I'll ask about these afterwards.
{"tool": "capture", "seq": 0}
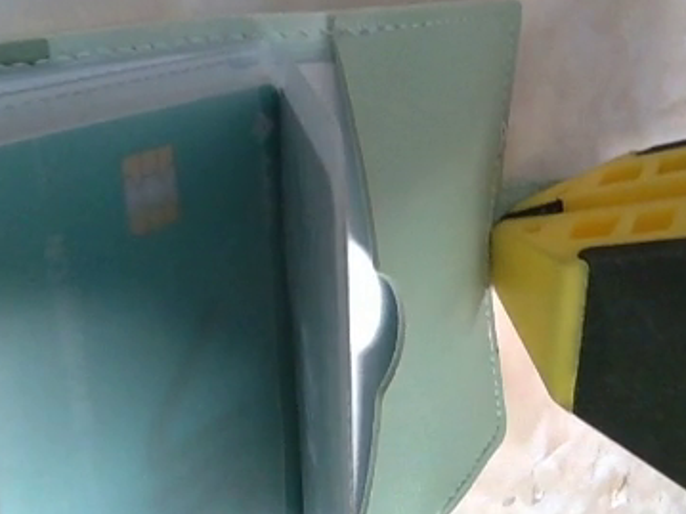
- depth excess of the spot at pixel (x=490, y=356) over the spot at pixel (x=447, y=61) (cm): 3.1
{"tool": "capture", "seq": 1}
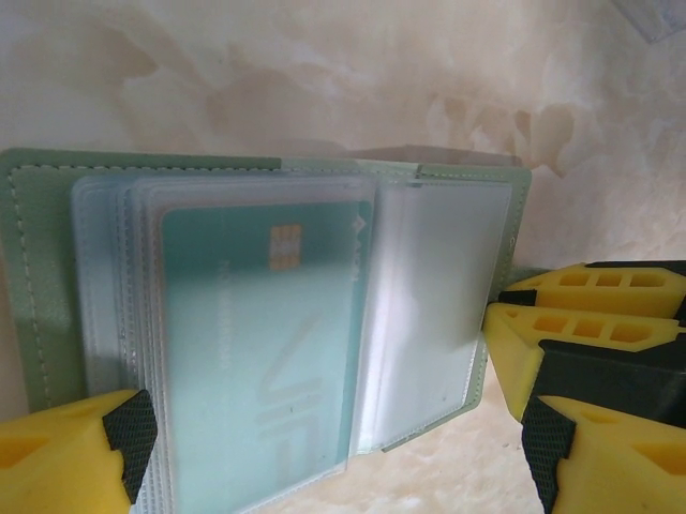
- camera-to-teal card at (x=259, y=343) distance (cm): 11.2
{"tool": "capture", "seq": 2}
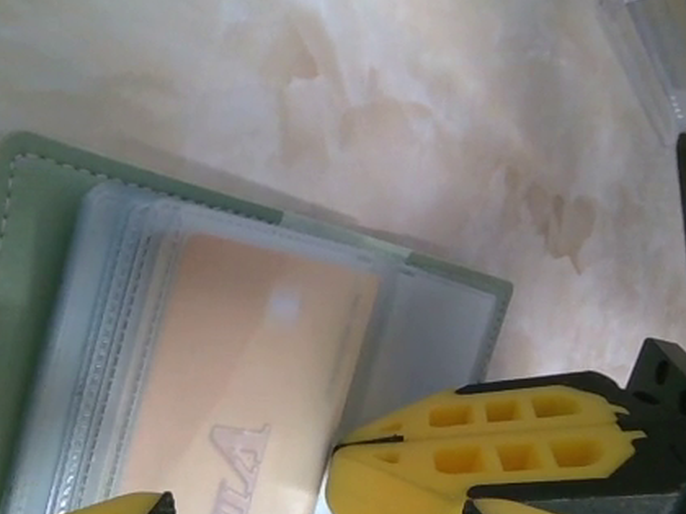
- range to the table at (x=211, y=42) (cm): 11.7
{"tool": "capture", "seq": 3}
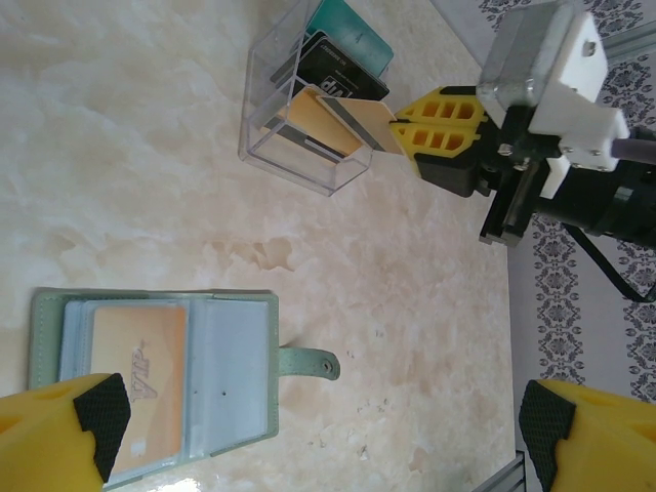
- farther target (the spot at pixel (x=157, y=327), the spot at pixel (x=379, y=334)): spot at pixel (x=379, y=334)
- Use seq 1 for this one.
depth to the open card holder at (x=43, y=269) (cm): 8.6
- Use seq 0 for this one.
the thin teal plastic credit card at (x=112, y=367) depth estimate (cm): 10.6
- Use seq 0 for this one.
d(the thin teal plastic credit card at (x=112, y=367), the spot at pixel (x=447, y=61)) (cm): 8.5
